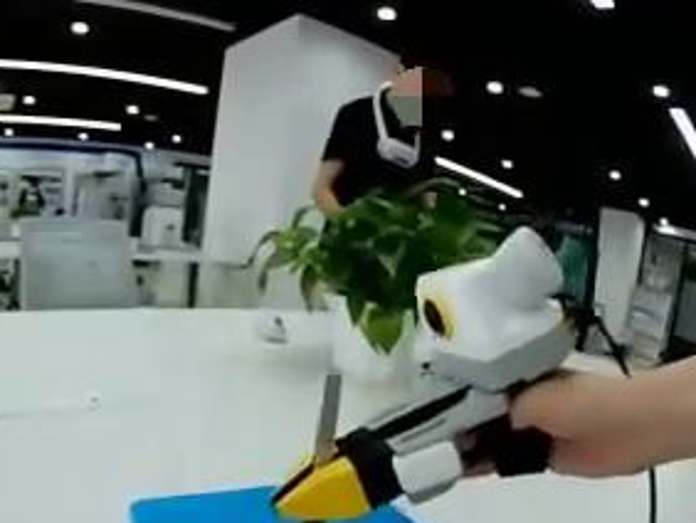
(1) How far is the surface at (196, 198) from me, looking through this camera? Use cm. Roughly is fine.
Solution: 503
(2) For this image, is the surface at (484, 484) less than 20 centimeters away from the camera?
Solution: no
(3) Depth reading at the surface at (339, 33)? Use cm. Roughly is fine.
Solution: 326
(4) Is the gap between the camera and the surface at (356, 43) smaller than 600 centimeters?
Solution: yes
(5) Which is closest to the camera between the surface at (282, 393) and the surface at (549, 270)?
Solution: surface at (549, 270)
